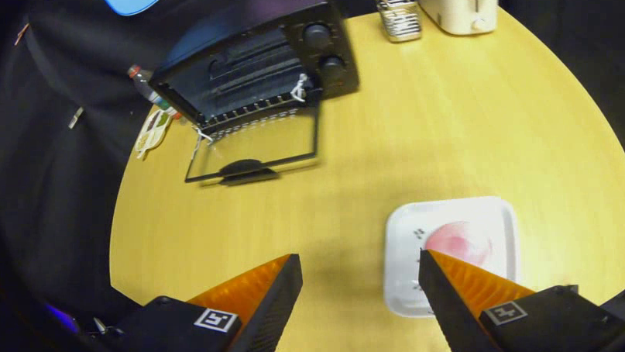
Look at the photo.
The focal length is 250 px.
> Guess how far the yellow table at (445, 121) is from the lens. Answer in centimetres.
Approximately 32.7 cm
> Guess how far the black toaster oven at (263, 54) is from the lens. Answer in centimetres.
Approximately 48.0 cm
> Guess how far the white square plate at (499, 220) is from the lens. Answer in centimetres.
Approximately 24.1 cm
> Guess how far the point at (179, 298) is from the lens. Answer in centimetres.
Approximately 38.3 cm
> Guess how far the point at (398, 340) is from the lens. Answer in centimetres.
Approximately 23.1 cm
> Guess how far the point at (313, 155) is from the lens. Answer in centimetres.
Approximately 37.6 cm
